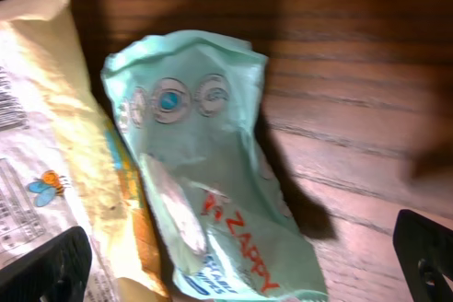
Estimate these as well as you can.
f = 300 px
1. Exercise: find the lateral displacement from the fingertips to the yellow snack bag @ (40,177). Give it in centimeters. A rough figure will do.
8 to the left
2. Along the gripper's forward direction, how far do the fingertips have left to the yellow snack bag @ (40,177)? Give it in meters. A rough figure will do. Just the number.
0.03
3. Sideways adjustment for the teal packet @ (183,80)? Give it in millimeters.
16 to the left
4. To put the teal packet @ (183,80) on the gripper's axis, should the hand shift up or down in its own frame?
up
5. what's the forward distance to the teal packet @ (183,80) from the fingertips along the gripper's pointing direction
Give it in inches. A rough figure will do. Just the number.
1
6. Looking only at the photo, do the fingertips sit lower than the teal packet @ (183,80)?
yes
